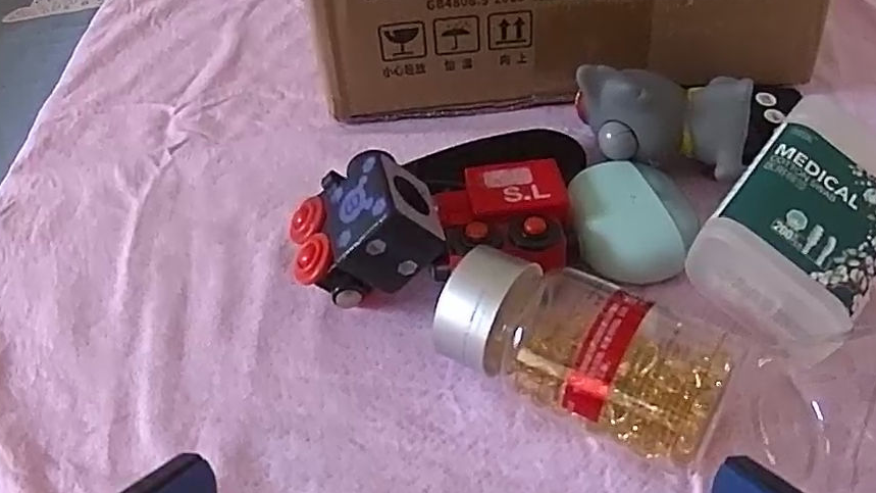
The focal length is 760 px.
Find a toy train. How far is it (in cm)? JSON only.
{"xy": [374, 225], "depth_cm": 24.5}
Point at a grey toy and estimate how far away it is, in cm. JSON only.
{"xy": [647, 118], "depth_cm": 29.2}
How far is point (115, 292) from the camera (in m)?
0.290
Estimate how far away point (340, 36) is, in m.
0.319
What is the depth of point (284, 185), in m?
0.330
